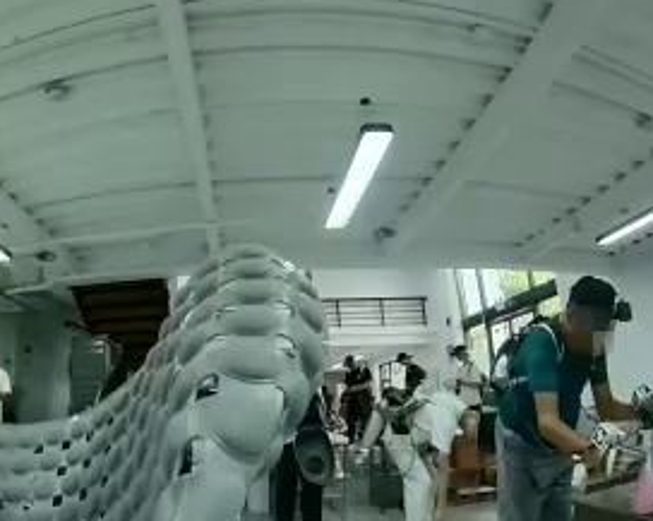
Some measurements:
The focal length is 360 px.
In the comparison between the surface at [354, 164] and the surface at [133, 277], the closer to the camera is the surface at [354, 164].
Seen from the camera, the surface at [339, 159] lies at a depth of 288cm.
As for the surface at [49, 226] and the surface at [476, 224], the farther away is the surface at [476, 224].
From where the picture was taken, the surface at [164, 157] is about 244cm away.
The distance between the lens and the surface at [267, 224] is 368cm.
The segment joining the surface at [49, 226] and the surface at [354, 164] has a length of 270cm.
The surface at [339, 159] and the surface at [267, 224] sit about 111cm from each other.
